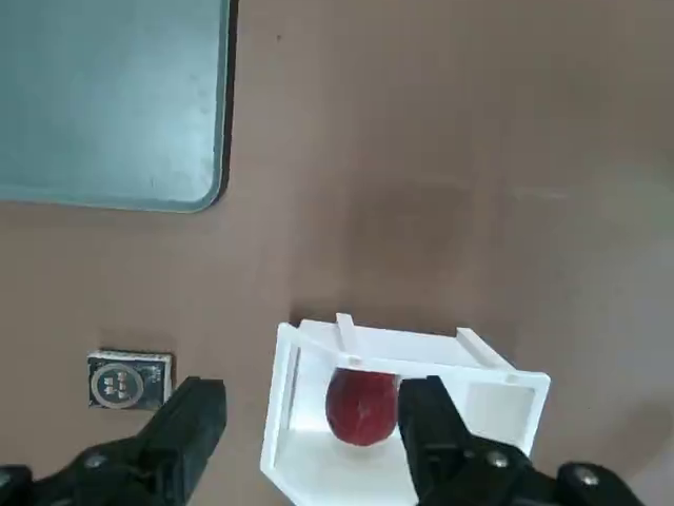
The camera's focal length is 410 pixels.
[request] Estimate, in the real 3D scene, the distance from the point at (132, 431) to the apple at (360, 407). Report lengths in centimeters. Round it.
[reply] 25 centimeters.
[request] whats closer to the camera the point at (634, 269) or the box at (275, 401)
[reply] The box at (275, 401).
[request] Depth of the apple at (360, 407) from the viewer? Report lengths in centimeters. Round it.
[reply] 38 centimeters.
